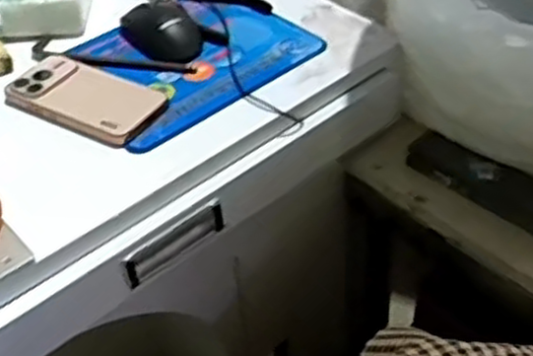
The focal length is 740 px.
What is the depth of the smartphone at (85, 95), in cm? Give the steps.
Opposite edges: (21, 74), (145, 124)
Real span across the line of sight ≈ 13.4 cm
Span in the image = √((145 - 21)² + (124 - 74)²) = 134 px
Distance from the camera = focal length × real span / span in the image = 740 × 13.4 / 134 = 74.0 cm
